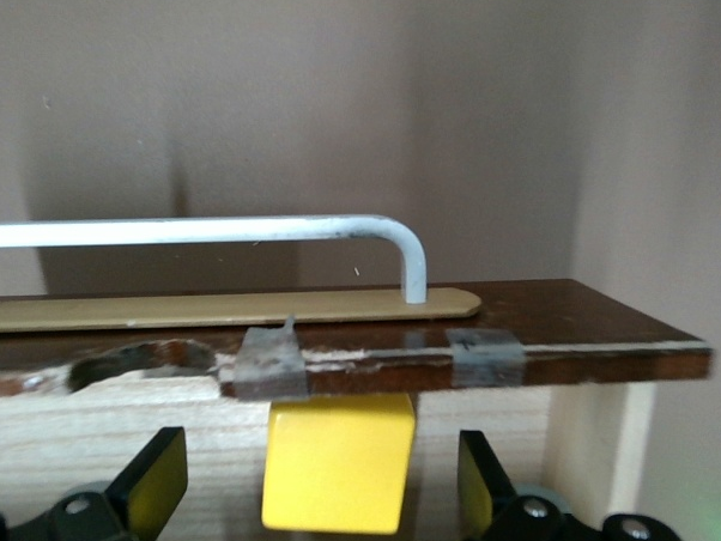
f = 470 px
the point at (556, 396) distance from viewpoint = 8 inches
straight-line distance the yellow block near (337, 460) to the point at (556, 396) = 4 inches
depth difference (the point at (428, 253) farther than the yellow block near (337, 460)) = 6 inches
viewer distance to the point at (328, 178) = 12 inches
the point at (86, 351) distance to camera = 5 inches
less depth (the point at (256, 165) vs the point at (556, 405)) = the point at (556, 405)
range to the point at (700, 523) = 16 inches
